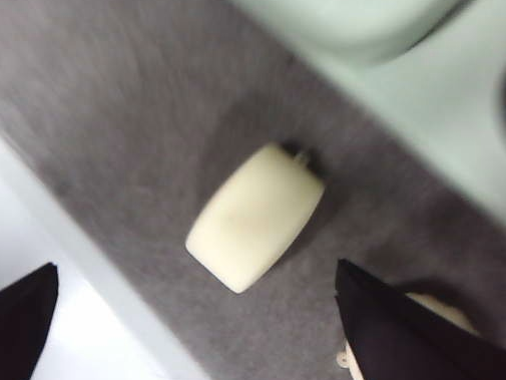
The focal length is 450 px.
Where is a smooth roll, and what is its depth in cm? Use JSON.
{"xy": [256, 218], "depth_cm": 17.6}
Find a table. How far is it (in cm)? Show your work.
Location: (118, 108)
Opposite edges: (100, 246), (274, 39)
Apparent size = √((274 − 100)² + (246 − 39)²) = 270 px
Real size ≈ 14.0 cm
Distance = focal length × real size ÷ apparent size = 450 × 14.0 ÷ 270 = 23.3 cm
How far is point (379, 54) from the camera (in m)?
0.141
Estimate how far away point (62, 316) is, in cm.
25.2
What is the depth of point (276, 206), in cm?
17.5
